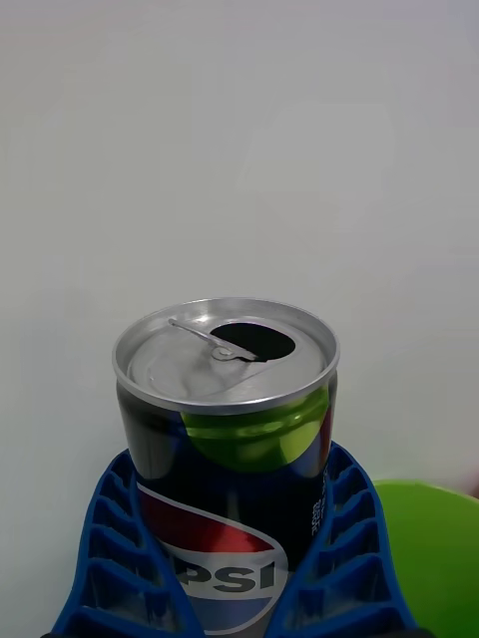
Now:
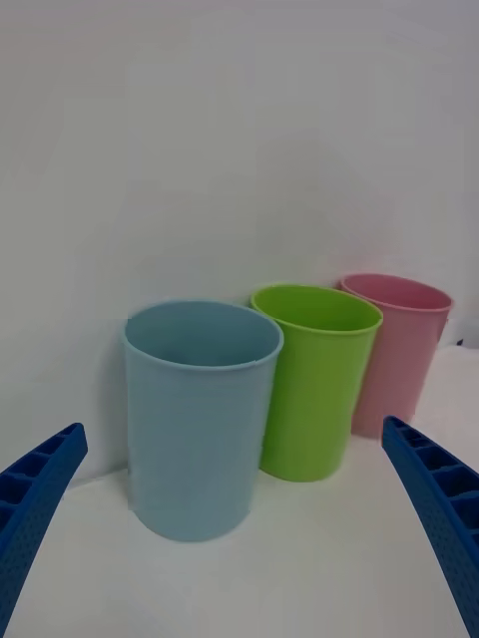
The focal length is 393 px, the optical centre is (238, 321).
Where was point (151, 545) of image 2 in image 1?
out of view
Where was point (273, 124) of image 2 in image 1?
[403, 229]
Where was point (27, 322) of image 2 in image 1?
out of view
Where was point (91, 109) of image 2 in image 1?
[62, 209]
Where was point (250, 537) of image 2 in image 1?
out of view
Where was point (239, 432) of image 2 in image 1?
out of view
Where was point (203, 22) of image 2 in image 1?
[289, 61]
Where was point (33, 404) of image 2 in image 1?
out of view
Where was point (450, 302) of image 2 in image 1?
out of view
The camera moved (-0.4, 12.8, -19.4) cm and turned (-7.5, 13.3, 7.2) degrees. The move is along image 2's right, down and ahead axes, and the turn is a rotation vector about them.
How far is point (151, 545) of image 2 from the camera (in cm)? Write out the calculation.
In image 1: out of view, so can't triangulate
Depth ≈ 41.7 cm
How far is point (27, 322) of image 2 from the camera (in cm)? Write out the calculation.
In image 1: out of view, so can't triangulate
Depth ≈ 38.8 cm
